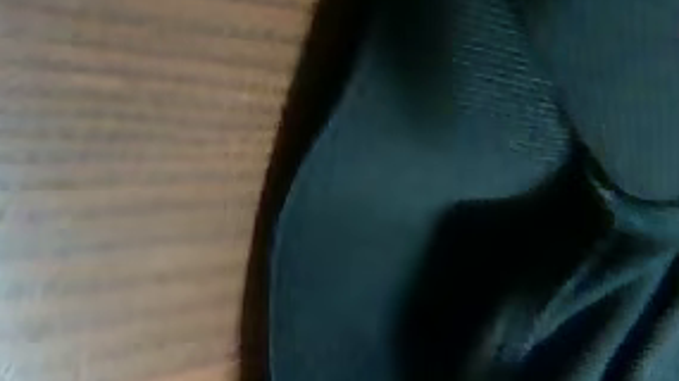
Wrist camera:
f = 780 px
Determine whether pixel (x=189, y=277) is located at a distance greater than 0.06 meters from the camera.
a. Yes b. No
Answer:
a
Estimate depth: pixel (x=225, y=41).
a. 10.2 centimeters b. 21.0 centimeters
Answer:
a
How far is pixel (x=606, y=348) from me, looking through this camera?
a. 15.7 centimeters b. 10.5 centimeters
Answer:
a
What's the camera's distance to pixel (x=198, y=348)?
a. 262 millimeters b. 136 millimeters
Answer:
b
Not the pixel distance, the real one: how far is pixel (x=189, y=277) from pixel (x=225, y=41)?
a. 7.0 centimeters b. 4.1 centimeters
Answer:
b
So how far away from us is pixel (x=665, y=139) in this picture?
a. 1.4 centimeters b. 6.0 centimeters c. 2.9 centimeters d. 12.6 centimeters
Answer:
d
